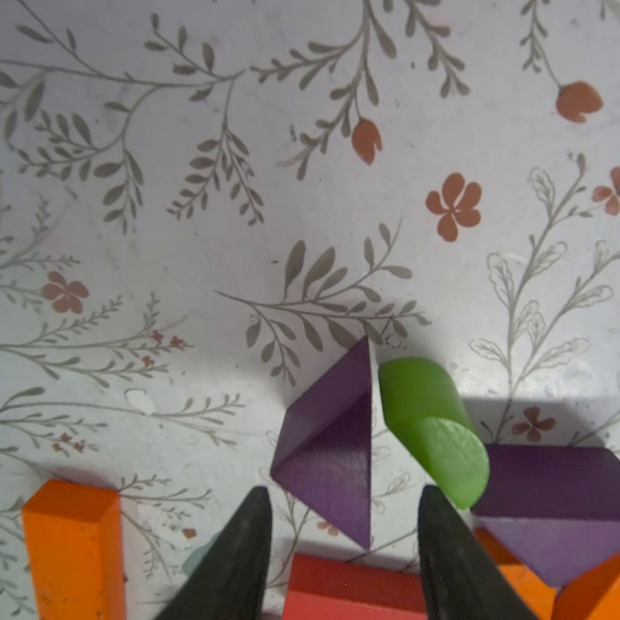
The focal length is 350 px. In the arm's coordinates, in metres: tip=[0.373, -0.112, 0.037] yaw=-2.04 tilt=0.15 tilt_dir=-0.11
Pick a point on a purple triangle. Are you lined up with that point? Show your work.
Purple triangle: at (334, 455)
Where the gripper would land: (352, 488)
Gap right in the picture: about -0.005 m
Gap up in the picture: about 0.010 m
Picture right, in the arm's axes = (cos(yaw), sin(yaw)) = (cos(-2.04), sin(-2.04)) = (-0.452, -0.892)
Picture up, in the arm's axes = (-sin(yaw), cos(yaw)) = (0.892, -0.452)
Move = gap right * picture right + gap up * picture up = -0.005 * (-0.452, -0.892) + 0.010 * (0.892, -0.452) = (0.011, 0.000) m
Goal = tip + move = (0.373, -0.112) + (0.011, 0.000) = (0.384, -0.112) m
Distance to move = sqrt(0.011^2 + 0.000^2) = 0.011 m
Lined up (within 0.02 m)? 0.011 < 0.02, so yes
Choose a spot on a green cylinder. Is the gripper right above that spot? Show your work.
Green cylinder: at (432, 424)
Where the gripper would land: (352, 488)
Gap right in the picture: about 0.022 m
Gap up in the picture: about 0.019 m
Picture right, in the arm's axes = (cos(yaw), sin(yaw)) = (cos(-2.04), sin(-2.04)) = (-0.452, -0.892)
Picture up, in the arm's axes = (-sin(yaw), cos(yaw)) = (0.892, -0.452)
Move = gap right * picture right + gap up * picture up = 0.022 * (-0.452, -0.892) + 0.019 * (0.892, -0.452) = (0.007, -0.028) m
Goal = tip + move = (0.373, -0.112) + (0.007, -0.028) = (0.380, -0.140) m
Distance to move = sqrt(0.007^2 + (-0.028)^2) = 0.029 m
Lined up (within 0.02 m)? 0.029 >= 0.02, so no
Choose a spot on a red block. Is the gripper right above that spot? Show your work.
Red block: at (350, 585)
Where the gripper would land: (352, 488)
Gap right in the picture: about -0.002 m
Gap up in the picture: about -0.067 m
Picture right, in the arm's axes = (cos(yaw), sin(yaw)) = (cos(-2.04), sin(-2.04)) = (-0.452, -0.892)
Picture up, in the arm's axes = (-sin(yaw), cos(yaw)) = (0.892, -0.452)
Move = gap right * picture right + gap up * picture up = -0.002 * (-0.452, -0.892) + (-0.067) * (0.892, -0.452) = (-0.059, 0.032) m
Goal = tip + move = (0.373, -0.112) + (-0.059, 0.032) = (0.314, -0.080) m
Distance to move = sqrt((-0.059)^2 + 0.032^2) = 0.067 m
Lined up (within 0.02 m)? 0.067 >= 0.02, so no
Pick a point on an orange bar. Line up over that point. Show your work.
Orange bar: at (71, 548)
Where the gripper would land: (352, 488)
Gap right in the picture: about -0.106 m
Gap up in the picture: about -0.045 m
Picture right, in the arm's axes = (cos(yaw), sin(yaw)) = (cos(-2.04), sin(-2.04)) = (-0.452, -0.892)
Picture up, in the arm's axes = (-sin(yaw), cos(yaw)) = (0.892, -0.452)
Move = gap right * picture right + gap up * picture up = -0.106 * (-0.452, -0.892) + (-0.045) * (0.892, -0.452) = (0.008, 0.115) m
Goal = tip + move = (0.373, -0.112) + (0.008, 0.115) = (0.381, 0.003) m
Distance to move = sqrt(0.008^2 + 0.115^2) = 0.115 m
Lined up already (within 0.02 m)? 0.115 >= 0.02, so no
